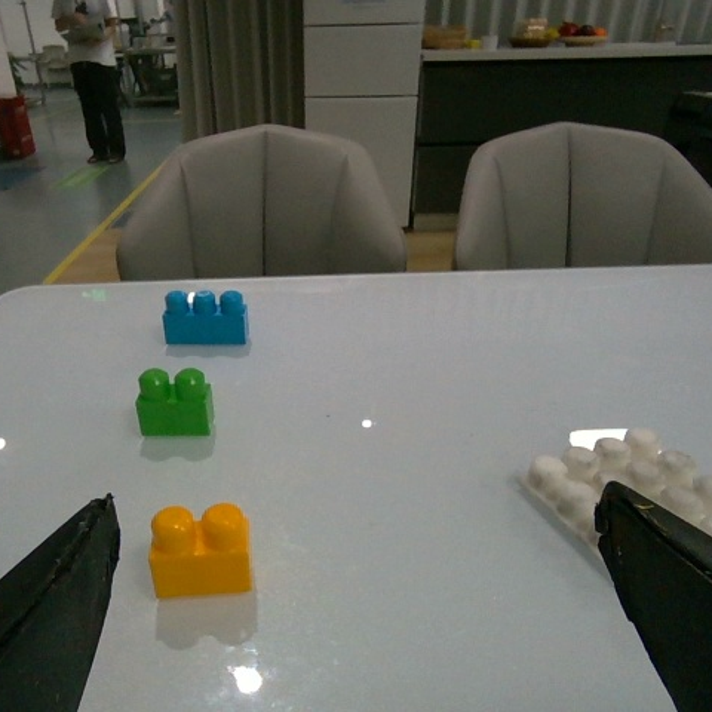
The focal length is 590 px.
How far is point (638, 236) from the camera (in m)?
1.02
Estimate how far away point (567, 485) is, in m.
0.45
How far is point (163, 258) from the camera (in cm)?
100.9
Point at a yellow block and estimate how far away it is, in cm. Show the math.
Location: (200, 556)
Opposite edges: (150, 553), (249, 547)
Size in the image = √((249 − 150)² + (553 − 547)²) = 99 px
True size ≈ 6.3 cm
Depth = focal length × true size ÷ size in the image = 590 × 6.3 ÷ 99 = 37.5 cm
